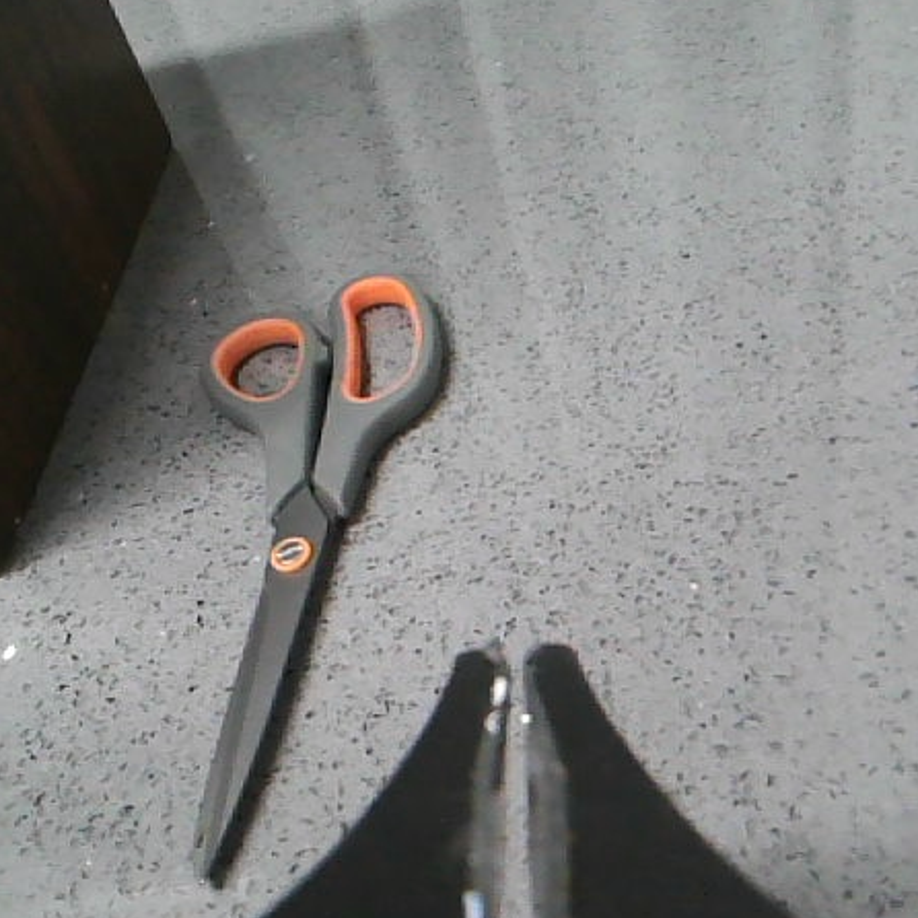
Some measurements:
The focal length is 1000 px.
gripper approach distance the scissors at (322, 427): 0.187 m
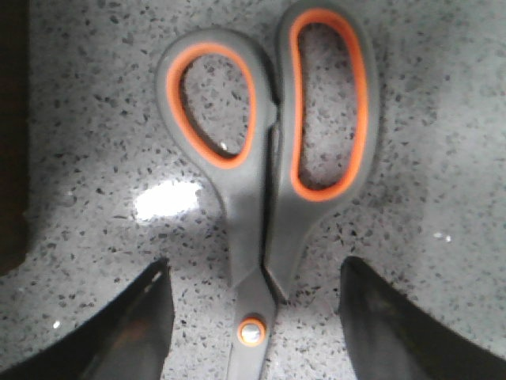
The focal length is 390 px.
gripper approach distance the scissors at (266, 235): 0.030 m
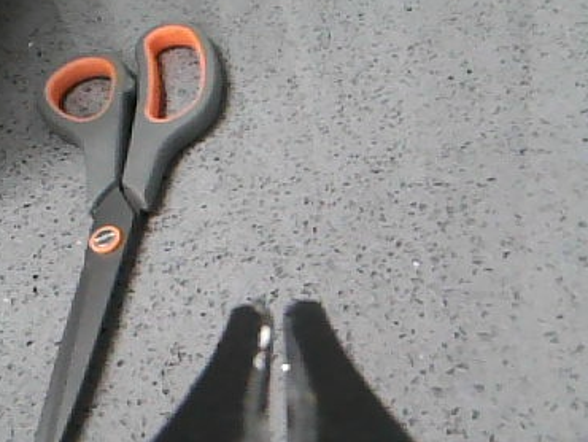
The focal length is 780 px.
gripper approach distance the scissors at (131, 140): 0.178 m
